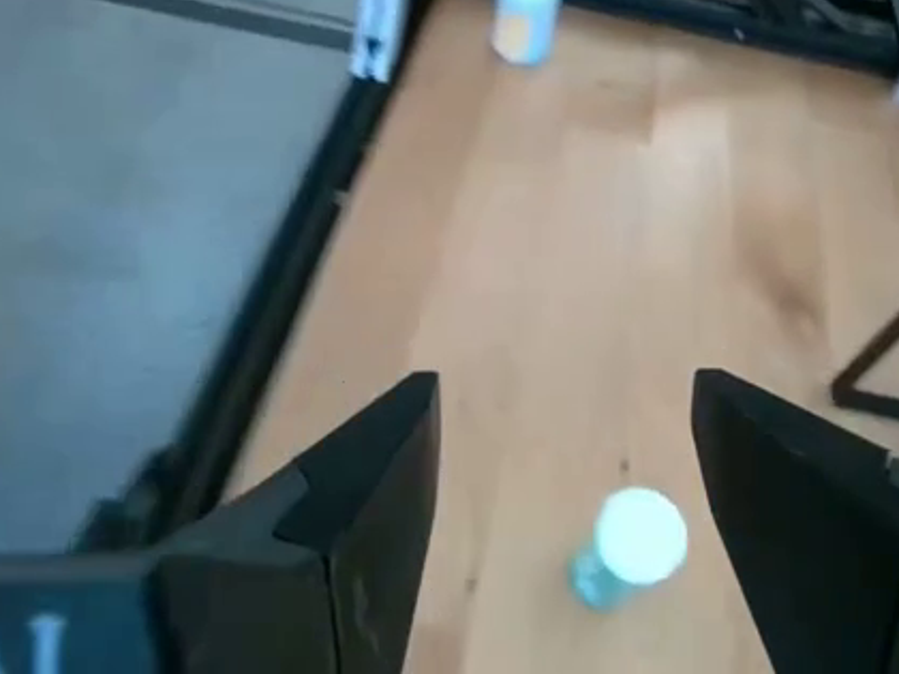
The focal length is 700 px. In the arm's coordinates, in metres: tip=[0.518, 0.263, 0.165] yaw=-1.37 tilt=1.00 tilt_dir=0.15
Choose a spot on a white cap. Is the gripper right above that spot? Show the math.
White cap: at (641, 527)
Spot straight below the gripper: (506, 626)
Offset right in the picture ≈ 0.035 m
Offset up in the picture ≈ 0.016 m
Picture right, in the arm's axes = (cos(yaw), sin(yaw)) = (cos(-1.37), sin(-1.37)) = (0.199, -0.980)
Picture up, in the arm's axes = (-sin(yaw), cos(yaw)) = (0.980, 0.199)
Move = offset right · picture right + offset up · picture up = 0.035 · (0.199, -0.980) + 0.016 · (0.980, 0.199) = (0.023, -0.031) m
Goal = tip + move = (0.518, 0.263) + (0.023, -0.031) = (0.541, 0.232) m
Length of the move = √(0.023² + (-0.031)²) = 0.039 m
Lined up (within 0.02 m)? 0.039 ≥ 0.02, so no
